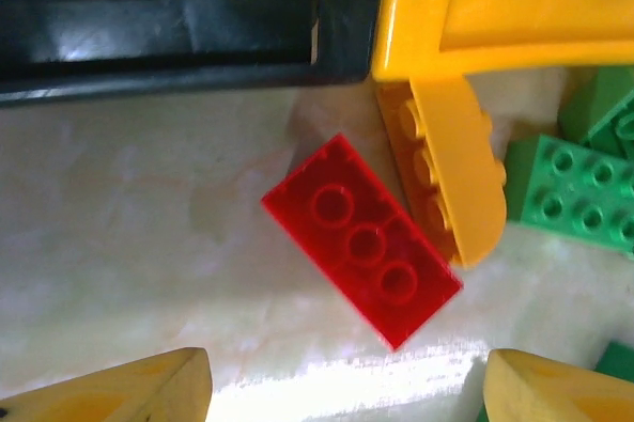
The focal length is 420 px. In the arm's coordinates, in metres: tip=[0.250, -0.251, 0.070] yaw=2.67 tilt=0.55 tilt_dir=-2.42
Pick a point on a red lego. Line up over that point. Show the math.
Red lego: pixel (362, 239)
Spot straight below the gripper: (313, 295)
Gap right in the picture ≈ 0.011 m
Gap up in the picture ≈ 0.022 m
Picture right, in the arm's axes = (cos(yaw), sin(yaw)) = (cos(2.67), sin(2.67)) = (-0.891, 0.454)
Picture up, in the arm's axes = (-sin(yaw), cos(yaw)) = (-0.454, -0.891)
Move = gap right × picture right + gap up × picture up = 0.011 × (-0.891, 0.454) + 0.022 × (-0.454, -0.891) = (-0.020, -0.015) m
Goal = tip + move = (0.250, -0.251) + (-0.020, -0.015) = (0.230, -0.266) m
Length of the move = √((-0.020)² + (-0.015)²) = 0.025 m
Lined up before the move (within 0.02 m)? 0.025 ≥ 0.02, so no
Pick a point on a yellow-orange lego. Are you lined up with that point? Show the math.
Yellow-orange lego: pixel (444, 170)
Spot straight below the gripper: (313, 295)
Gap right in the picture ≈ 0.033 m
Gap up in the picture ≈ 0.043 m
Picture right, in the arm's axes = (cos(yaw), sin(yaw)) = (cos(2.67), sin(2.67)) = (-0.891, 0.454)
Picture up, in the arm's axes = (-sin(yaw), cos(yaw)) = (-0.454, -0.891)
Move = gap right × picture right + gap up × picture up = 0.033 × (-0.891, 0.454) + 0.043 × (-0.454, -0.891) = (-0.049, -0.023) m
Goal = tip + move = (0.250, -0.251) + (-0.049, -0.023) = (0.201, -0.274) m
Length of the move = √((-0.049)² + (-0.023)²) = 0.054 m
Lined up (within 0.02 m)? 0.054 ≥ 0.02, so no
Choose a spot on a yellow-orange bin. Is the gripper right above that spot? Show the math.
Yellow-orange bin: pixel (535, 9)
Spot straight below the gripper: (313, 295)
Gap right in the picture ≈ 0.051 m
Gap up in the picture ≈ 0.084 m
Picture right, in the arm's axes = (cos(yaw), sin(yaw)) = (cos(2.67), sin(2.67)) = (-0.891, 0.454)
Picture up, in the arm's axes = (-sin(yaw), cos(yaw)) = (-0.454, -0.891)
Move = gap right × picture right + gap up × picture up = 0.051 × (-0.891, 0.454) + 0.084 × (-0.454, -0.891) = (-0.084, -0.052) m
Goal = tip + move = (0.250, -0.251) + (-0.084, -0.052) = (0.166, -0.303) m
Length of the move = √((-0.084)² + (-0.052)²) = 0.099 m
Lined up (within 0.02 m)? 0.099 ≥ 0.02, so no
